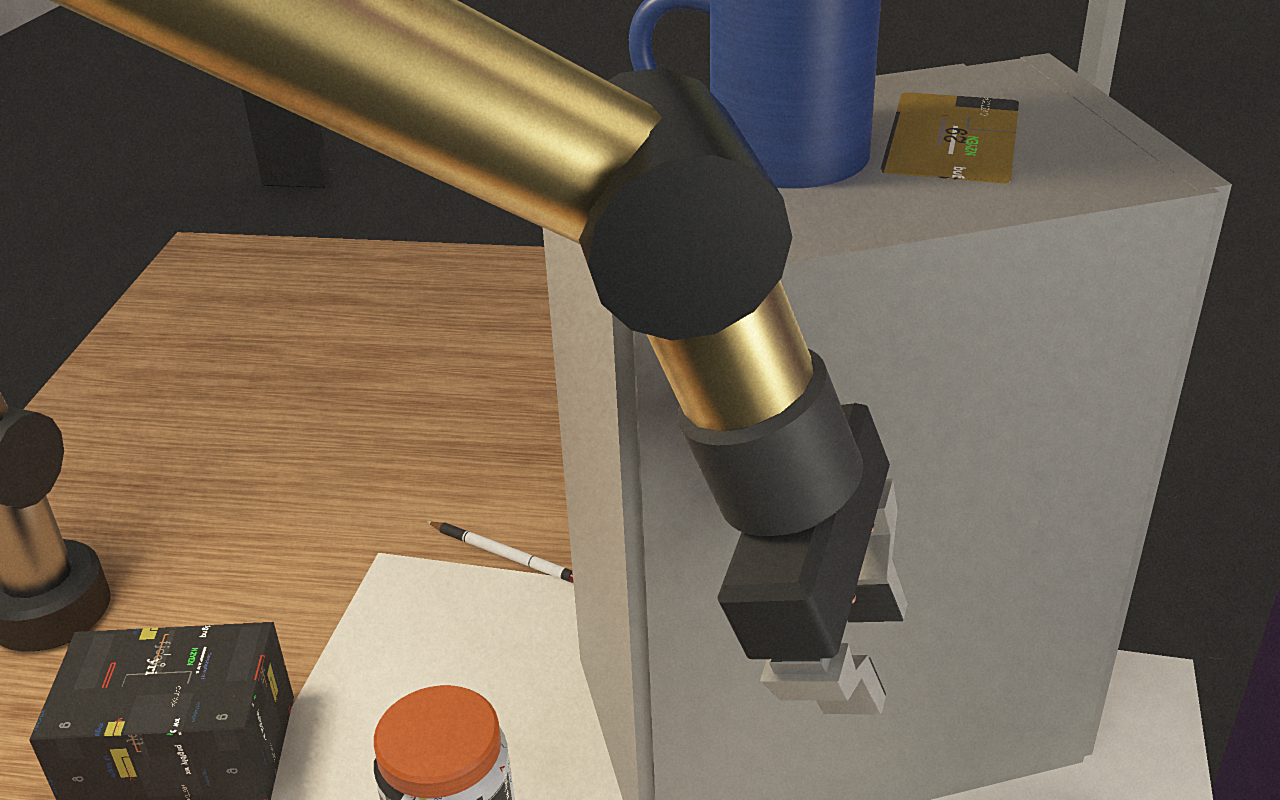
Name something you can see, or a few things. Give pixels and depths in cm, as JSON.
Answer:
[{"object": "mug", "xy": [787, 79], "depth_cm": 53.4}, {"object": "card", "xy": [952, 138], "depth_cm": 59.4}]

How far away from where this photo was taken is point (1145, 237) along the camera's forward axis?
1.803ft

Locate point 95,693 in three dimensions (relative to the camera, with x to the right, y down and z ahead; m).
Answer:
(-0.297, 0.160, 0.733)

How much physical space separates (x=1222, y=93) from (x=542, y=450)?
278.9cm

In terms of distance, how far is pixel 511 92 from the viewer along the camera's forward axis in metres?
0.342

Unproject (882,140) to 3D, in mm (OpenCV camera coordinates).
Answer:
(108, -115, 596)

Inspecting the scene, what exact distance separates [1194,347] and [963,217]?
2013 mm

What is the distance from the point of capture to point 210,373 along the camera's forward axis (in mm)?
1101

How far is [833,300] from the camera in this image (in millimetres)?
527

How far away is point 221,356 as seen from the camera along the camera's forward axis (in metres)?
1.122

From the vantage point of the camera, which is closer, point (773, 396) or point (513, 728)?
point (773, 396)

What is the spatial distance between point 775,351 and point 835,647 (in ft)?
0.325

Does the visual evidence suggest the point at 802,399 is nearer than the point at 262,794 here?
Yes

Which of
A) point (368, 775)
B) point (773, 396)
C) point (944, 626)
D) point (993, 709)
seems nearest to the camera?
point (773, 396)

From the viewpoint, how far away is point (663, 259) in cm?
36.7

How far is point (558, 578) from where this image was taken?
88.8 cm

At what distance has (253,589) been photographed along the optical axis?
0.891 metres

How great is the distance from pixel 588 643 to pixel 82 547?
35.4 cm
